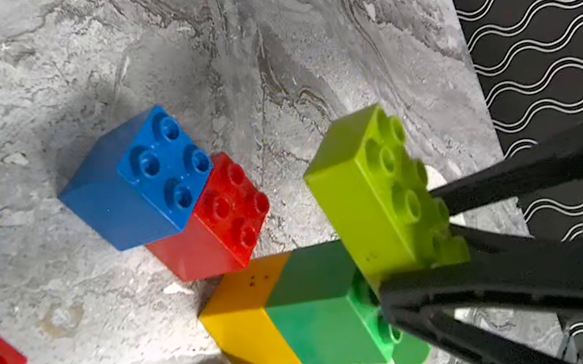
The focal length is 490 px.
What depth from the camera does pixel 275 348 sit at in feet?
0.66

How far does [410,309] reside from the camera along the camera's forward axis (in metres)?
0.15

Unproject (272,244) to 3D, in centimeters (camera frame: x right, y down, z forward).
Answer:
(-1.1, 3.0, 26.3)

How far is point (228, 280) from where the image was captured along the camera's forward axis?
21.9cm

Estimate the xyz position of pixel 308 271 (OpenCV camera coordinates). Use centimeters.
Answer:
(0.6, 3.1, 18.8)

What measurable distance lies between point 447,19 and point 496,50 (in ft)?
0.41

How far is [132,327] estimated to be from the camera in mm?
187

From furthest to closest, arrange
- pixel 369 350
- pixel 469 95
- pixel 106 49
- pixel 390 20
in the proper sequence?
pixel 469 95 > pixel 390 20 > pixel 106 49 > pixel 369 350

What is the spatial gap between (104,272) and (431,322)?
117 mm

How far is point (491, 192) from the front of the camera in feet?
0.55

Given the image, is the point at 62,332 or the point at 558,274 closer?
the point at 558,274

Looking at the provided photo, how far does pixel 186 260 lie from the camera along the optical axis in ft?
0.65

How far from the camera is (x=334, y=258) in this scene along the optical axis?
0.611 ft

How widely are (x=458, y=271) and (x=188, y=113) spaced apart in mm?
147

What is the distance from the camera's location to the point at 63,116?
18.4 centimetres

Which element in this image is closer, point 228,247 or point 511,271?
point 511,271

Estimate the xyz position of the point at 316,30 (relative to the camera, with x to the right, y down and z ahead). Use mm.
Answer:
(18, -106, 359)

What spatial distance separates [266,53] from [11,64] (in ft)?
0.52

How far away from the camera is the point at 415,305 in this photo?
15.5 cm

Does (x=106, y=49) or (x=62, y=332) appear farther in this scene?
(x=106, y=49)

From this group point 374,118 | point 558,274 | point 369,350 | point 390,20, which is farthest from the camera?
point 390,20

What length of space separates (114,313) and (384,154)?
0.374 ft
